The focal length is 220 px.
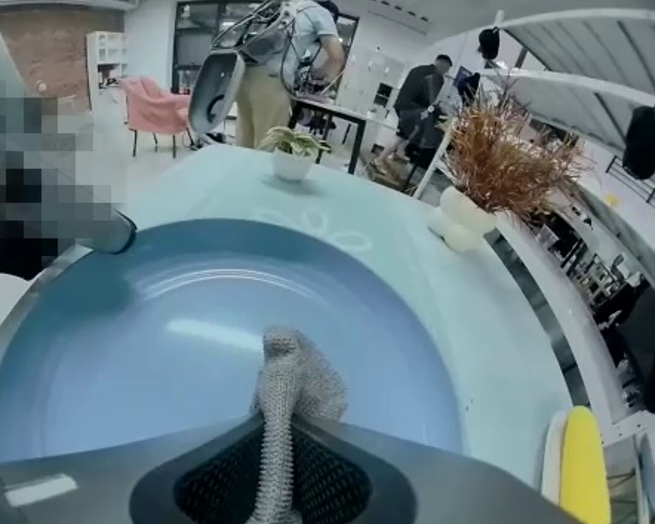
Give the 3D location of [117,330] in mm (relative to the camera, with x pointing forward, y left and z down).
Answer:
(94, 127, 38)

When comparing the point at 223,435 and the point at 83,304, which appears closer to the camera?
the point at 223,435

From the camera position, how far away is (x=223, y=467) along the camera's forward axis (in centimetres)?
4.9

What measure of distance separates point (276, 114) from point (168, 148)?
1.938 metres

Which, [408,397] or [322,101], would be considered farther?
[322,101]

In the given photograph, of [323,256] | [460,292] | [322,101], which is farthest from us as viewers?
[322,101]

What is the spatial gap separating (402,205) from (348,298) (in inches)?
12.71

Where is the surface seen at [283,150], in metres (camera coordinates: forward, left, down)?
(0.317, 0.059, -0.167)

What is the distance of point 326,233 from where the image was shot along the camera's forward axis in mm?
261

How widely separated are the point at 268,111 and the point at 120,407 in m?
1.451

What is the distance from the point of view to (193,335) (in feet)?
0.385

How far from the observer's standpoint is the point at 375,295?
16.5cm

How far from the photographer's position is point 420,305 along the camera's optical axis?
224mm

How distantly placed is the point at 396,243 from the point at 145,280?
28.4cm

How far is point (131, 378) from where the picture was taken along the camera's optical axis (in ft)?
0.269

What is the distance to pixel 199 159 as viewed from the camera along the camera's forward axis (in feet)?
1.088

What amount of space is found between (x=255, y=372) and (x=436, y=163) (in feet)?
7.089

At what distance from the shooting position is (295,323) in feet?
0.492

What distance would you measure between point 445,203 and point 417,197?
1911 millimetres

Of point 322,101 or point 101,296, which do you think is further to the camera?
point 322,101

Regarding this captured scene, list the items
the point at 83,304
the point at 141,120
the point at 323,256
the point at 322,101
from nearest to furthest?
1. the point at 83,304
2. the point at 323,256
3. the point at 322,101
4. the point at 141,120

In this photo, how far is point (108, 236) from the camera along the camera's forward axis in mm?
88

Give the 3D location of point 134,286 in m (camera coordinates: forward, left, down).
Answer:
(0.114, 0.129, 0.012)
